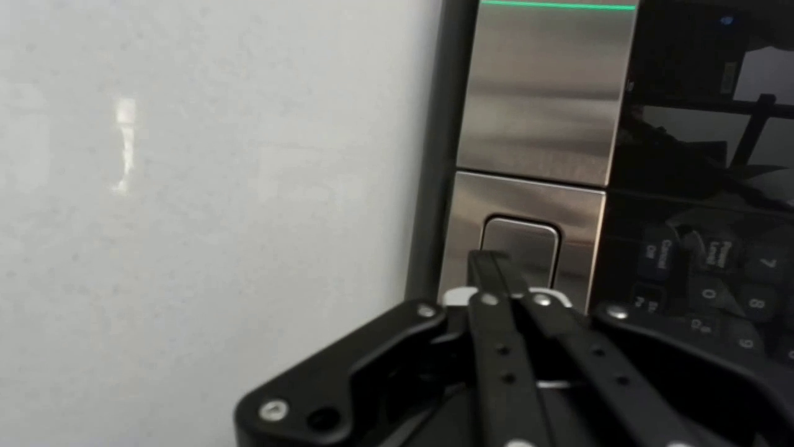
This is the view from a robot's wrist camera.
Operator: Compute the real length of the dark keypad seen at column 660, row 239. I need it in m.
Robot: 0.021 meters
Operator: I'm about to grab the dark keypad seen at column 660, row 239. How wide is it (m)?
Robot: 0.012 meters
